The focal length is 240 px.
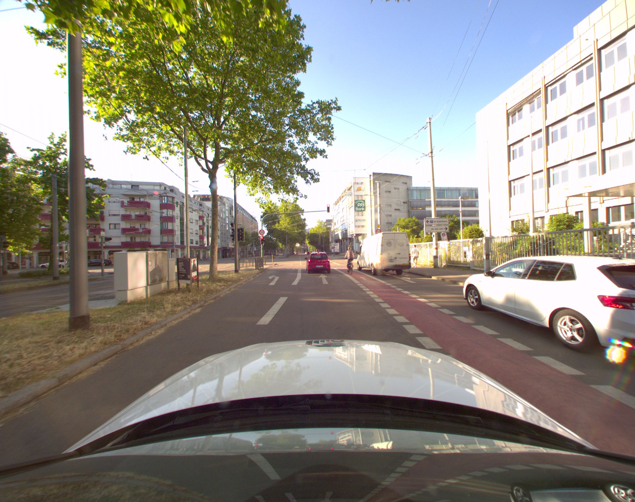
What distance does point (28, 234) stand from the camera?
23479 mm

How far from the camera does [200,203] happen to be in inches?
2895

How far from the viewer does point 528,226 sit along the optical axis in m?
24.2

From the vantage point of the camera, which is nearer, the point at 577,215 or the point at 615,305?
the point at 615,305

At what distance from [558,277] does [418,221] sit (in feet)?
255

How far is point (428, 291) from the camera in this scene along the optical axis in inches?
352

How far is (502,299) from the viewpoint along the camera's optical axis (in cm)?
514

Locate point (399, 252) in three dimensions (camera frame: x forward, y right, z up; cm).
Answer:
(1383, 453, -18)

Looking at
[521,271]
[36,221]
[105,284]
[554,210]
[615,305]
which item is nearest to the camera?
[615,305]

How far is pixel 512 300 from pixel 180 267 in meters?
9.71

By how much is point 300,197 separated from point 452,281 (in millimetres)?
9069

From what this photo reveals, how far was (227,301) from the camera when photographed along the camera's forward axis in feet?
24.0

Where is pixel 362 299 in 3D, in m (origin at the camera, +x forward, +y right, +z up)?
(7.32, 1.25, -1.52)

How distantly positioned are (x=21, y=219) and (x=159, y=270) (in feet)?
75.0

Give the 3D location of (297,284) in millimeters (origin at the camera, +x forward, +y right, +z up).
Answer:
(10983, -1145, -1605)

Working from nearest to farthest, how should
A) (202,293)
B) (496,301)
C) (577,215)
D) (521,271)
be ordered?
1. (521,271)
2. (496,301)
3. (202,293)
4. (577,215)

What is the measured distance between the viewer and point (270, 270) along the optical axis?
20.1 m

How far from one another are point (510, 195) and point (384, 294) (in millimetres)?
33428

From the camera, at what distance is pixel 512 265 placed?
5053 millimetres

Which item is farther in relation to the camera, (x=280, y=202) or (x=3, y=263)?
(x=3, y=263)

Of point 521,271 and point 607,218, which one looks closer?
point 521,271

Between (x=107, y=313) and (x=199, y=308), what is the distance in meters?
1.95

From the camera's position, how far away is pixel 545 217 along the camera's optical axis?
27.7m
